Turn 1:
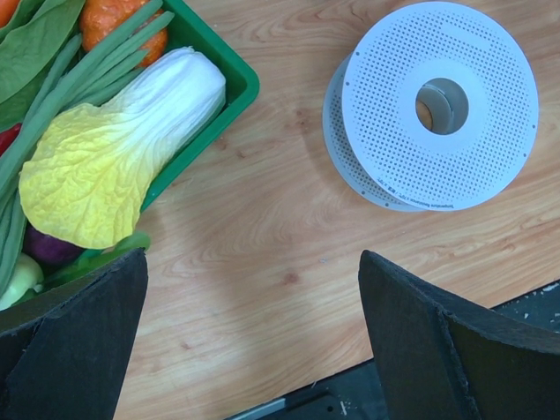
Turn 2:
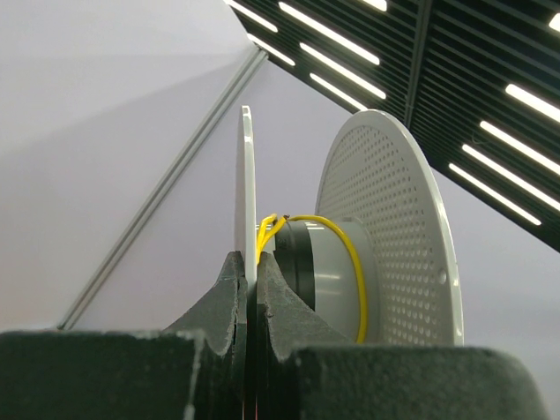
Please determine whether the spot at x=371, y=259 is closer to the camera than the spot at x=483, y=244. yes
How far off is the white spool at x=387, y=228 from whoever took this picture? 15.9 cm
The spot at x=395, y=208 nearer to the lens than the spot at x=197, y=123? yes
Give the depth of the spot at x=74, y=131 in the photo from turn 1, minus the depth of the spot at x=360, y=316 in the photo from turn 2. 12.2 cm
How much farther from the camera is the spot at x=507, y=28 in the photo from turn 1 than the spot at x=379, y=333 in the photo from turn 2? 29.5 cm
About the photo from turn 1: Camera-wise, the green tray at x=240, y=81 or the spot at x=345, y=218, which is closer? the green tray at x=240, y=81
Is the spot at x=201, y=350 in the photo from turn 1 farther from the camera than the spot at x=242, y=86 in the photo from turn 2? no
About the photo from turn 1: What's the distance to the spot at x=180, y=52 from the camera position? 33.2 cm
